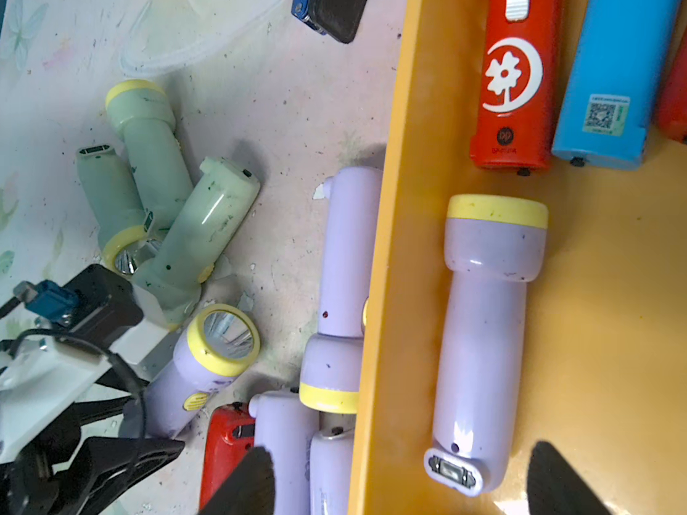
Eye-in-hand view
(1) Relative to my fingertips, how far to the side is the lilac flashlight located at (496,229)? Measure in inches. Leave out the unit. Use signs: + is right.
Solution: 1.7
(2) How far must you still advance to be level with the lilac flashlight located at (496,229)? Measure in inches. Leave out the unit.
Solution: 3.7
